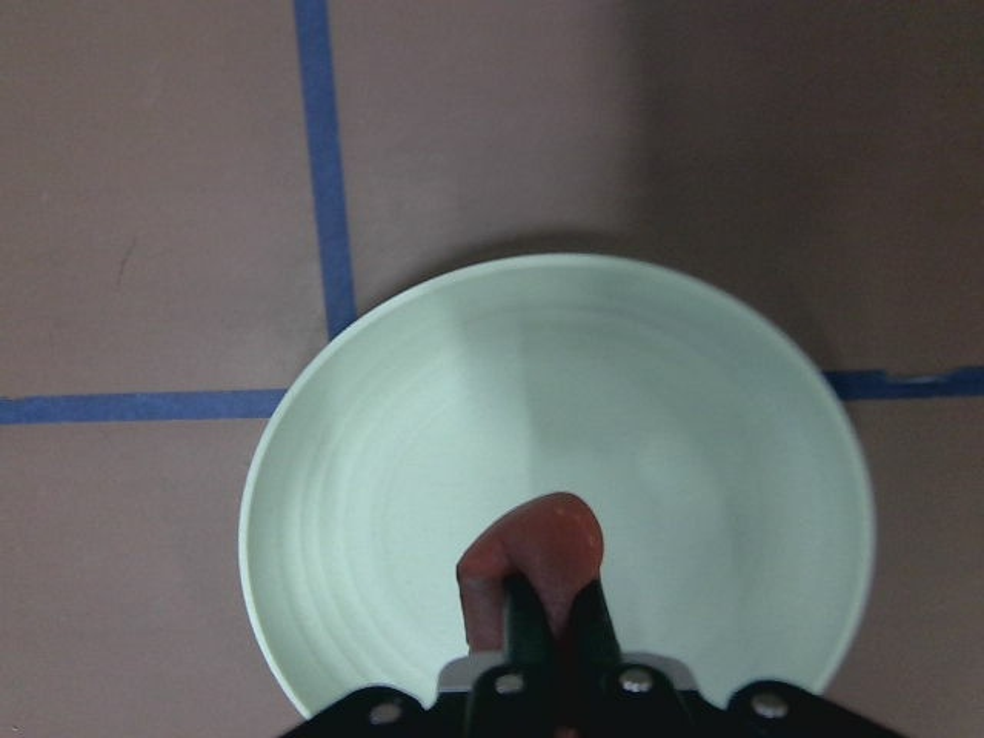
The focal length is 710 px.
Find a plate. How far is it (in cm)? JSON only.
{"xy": [646, 398], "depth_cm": 23.2}
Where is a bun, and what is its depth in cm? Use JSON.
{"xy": [540, 546], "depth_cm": 15.4}
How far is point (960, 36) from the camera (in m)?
0.204
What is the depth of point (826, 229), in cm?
22.0
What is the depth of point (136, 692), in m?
0.278
